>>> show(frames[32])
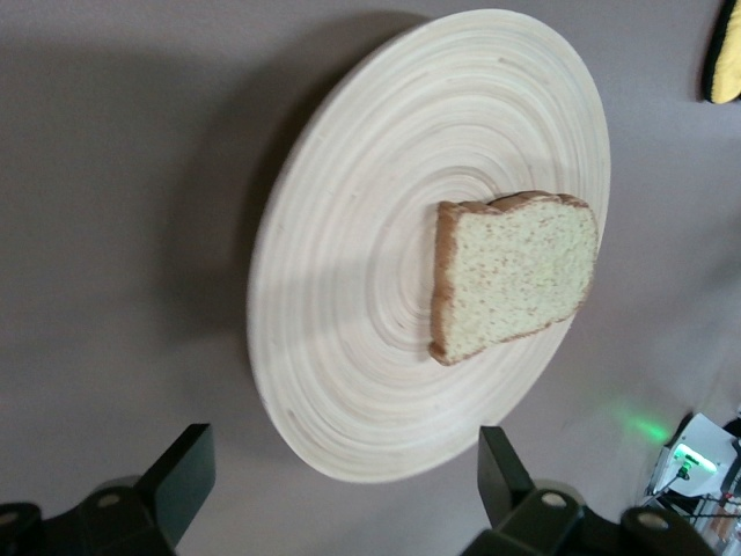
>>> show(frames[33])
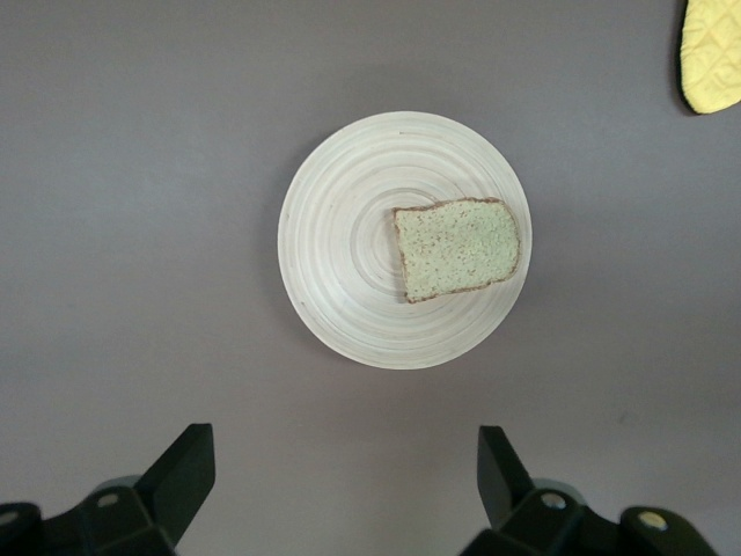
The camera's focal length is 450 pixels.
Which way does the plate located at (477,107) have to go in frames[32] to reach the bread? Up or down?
down

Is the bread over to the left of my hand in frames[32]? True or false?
false

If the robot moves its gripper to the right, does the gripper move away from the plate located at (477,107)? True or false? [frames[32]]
false

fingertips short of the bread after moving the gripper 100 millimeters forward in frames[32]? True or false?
true

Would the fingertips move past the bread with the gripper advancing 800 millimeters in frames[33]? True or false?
true

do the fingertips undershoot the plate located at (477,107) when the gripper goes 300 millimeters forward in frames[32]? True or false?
false

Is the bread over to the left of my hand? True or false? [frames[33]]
false

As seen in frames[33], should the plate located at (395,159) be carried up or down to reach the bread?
down

